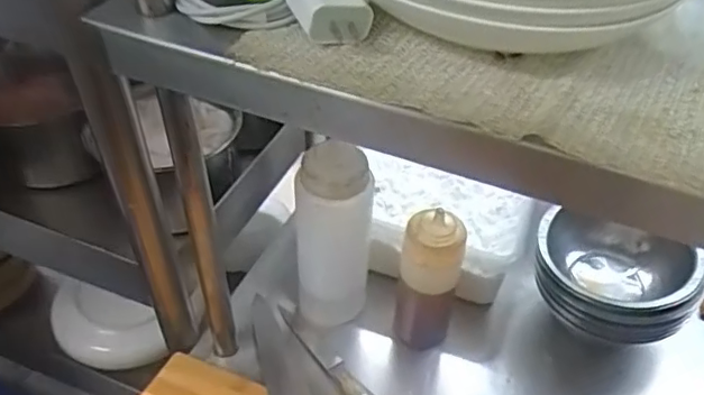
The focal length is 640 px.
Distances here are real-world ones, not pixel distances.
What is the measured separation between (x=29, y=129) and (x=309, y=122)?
1.822 feet

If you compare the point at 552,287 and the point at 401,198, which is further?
the point at 401,198

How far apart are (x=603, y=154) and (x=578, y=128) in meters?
0.022

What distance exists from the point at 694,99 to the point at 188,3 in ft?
1.084

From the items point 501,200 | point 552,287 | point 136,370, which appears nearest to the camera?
point 552,287

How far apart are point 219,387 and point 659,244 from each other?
51.3 cm

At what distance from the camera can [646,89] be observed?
39.3 centimetres

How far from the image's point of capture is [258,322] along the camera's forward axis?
30.38 inches

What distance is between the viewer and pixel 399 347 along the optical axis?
0.738m

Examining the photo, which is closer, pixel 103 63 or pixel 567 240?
pixel 103 63

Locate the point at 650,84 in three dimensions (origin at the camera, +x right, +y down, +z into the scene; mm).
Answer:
(189, -72, 396)

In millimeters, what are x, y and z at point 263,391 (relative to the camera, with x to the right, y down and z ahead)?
(-90, 198, 667)

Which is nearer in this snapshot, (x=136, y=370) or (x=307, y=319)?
(x=307, y=319)

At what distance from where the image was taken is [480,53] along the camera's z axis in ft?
1.347

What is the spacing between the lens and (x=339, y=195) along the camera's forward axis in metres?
0.614

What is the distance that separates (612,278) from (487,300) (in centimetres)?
14.7

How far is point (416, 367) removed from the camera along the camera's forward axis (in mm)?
723

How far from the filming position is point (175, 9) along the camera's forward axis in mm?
439

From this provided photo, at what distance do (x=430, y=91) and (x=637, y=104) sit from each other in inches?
4.96

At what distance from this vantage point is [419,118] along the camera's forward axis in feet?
1.213

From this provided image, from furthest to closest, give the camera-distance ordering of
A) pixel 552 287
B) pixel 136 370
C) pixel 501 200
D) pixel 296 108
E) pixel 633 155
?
1. pixel 136 370
2. pixel 501 200
3. pixel 552 287
4. pixel 296 108
5. pixel 633 155

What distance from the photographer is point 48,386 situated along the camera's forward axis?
1105 mm

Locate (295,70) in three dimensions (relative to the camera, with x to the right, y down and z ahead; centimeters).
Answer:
(-3.4, -7.7, 39.5)
